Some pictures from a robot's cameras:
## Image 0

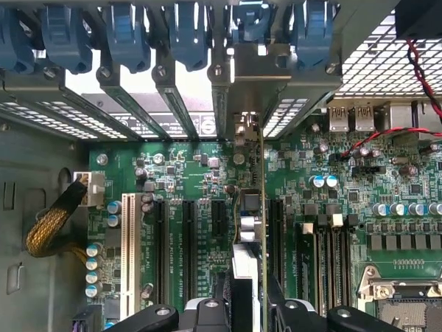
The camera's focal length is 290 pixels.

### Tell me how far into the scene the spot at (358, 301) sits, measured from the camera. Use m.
Seen from the camera, the spot at (358, 301) lies at a depth of 0.201 meters.

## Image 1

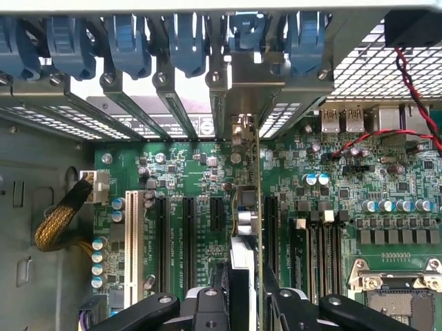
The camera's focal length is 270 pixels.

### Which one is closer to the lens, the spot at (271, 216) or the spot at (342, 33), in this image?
Between the spot at (271, 216) and the spot at (342, 33), the one more in the foreground is the spot at (342, 33).

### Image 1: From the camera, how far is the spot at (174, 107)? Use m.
The spot at (174, 107) appears at a camera distance of 0.125 meters.

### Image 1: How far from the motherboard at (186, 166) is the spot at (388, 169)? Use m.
As the crow flies, the spot at (388, 169) to the motherboard at (186, 166) is 0.157 meters.

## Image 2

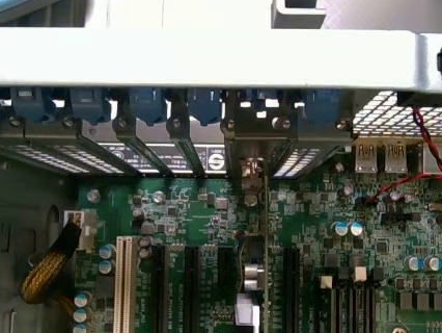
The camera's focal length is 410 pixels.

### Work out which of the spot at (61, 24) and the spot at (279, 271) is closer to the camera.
Of the two, the spot at (61, 24) and the spot at (279, 271), the one nearest the camera is the spot at (279, 271).

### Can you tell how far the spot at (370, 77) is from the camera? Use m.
The spot at (370, 77) sits 0.113 meters from the camera.

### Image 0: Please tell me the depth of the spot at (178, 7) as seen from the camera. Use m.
The camera's distance to the spot at (178, 7) comes out to 0.089 meters.

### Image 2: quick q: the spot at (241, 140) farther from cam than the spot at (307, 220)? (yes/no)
No.

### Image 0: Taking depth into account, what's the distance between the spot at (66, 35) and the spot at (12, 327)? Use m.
The distance separating the spot at (66, 35) and the spot at (12, 327) is roughly 0.147 meters.

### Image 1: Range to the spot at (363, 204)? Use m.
The camera sees the spot at (363, 204) at a depth of 0.206 meters.

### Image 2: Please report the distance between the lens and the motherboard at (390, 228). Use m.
The camera's distance to the motherboard at (390, 228) comes out to 0.254 meters.

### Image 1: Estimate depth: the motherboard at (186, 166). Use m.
The motherboard at (186, 166) is at a depth of 0.211 meters.

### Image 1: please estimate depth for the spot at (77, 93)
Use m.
Measured from the camera, the spot at (77, 93) is 0.109 meters away.

